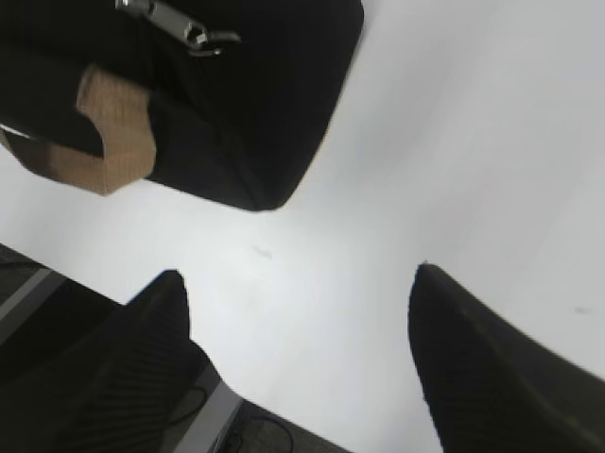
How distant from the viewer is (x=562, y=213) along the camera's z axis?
33.4cm

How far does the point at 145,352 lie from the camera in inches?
3.55

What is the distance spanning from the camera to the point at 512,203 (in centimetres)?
33.6

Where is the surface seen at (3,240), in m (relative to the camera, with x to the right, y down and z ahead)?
(-0.242, 0.025, 0.376)

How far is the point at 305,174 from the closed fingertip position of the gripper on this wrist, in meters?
0.23

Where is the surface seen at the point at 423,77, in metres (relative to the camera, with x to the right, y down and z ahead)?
(0.084, -0.094, 0.332)

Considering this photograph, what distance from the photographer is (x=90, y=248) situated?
14.53 inches

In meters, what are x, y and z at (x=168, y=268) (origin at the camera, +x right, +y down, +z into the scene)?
(-0.106, 0.046, 0.364)

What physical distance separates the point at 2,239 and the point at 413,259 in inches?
12.83

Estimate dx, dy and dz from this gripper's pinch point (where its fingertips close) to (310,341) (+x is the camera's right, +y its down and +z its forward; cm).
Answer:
(0.6, 7.7, 24.0)

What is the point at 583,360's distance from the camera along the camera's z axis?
0.34 m

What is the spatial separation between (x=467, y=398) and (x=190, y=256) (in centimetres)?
29.9

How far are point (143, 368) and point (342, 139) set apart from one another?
272mm

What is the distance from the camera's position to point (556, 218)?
335 mm

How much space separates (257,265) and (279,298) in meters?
0.03

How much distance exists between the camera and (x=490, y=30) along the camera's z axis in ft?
1.07

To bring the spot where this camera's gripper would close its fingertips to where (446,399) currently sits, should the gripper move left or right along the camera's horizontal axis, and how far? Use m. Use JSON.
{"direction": "right", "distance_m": 0.031}

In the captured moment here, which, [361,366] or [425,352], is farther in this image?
[361,366]

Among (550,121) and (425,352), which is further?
(550,121)

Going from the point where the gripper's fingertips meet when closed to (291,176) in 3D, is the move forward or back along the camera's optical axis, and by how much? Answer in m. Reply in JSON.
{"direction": "forward", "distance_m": 0.198}

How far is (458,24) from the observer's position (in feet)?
1.07

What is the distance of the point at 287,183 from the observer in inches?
12.55

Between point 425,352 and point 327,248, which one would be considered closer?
point 425,352

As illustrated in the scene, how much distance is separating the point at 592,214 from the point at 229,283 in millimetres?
270

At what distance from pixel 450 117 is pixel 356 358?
0.635 feet
